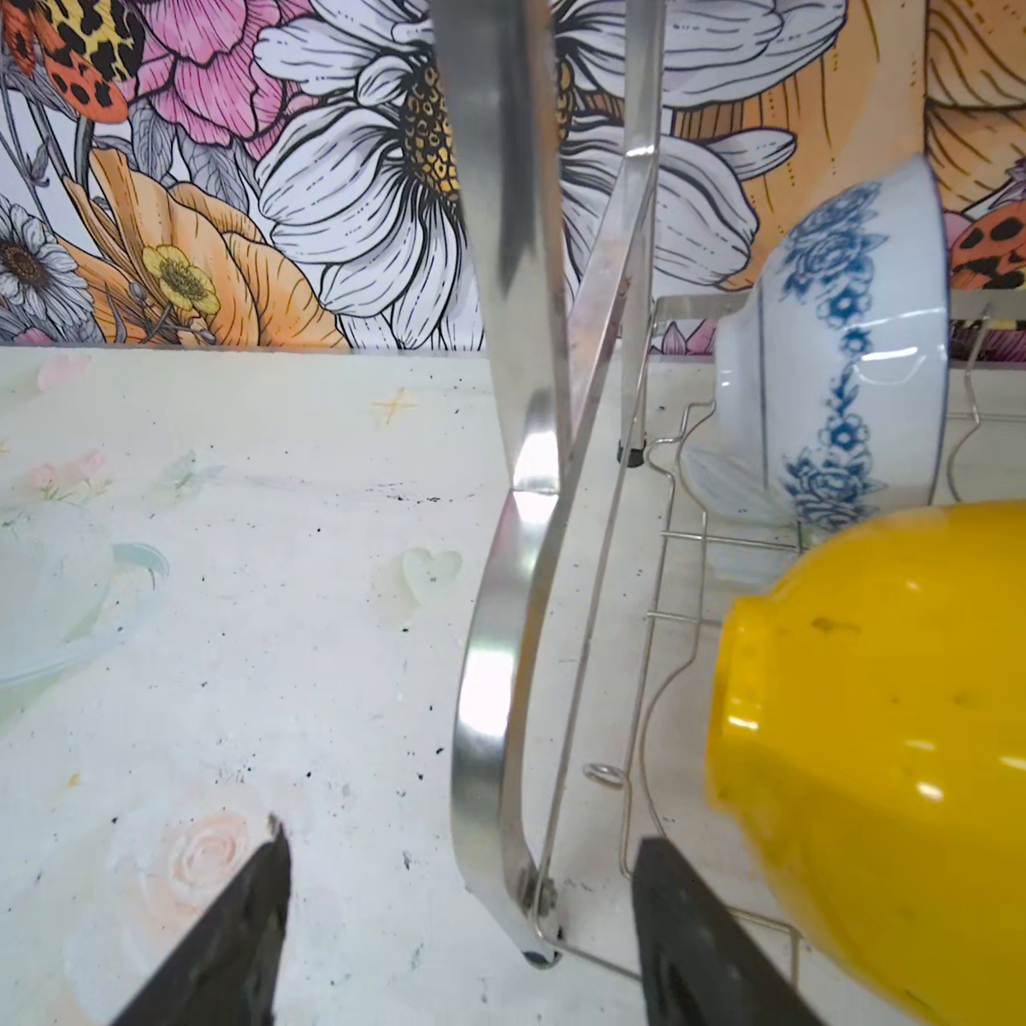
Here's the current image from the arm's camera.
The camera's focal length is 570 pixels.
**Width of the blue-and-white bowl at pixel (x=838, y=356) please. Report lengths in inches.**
2.5 inches

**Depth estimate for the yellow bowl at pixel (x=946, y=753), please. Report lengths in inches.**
3.8 inches

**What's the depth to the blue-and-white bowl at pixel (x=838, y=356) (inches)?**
6.3 inches

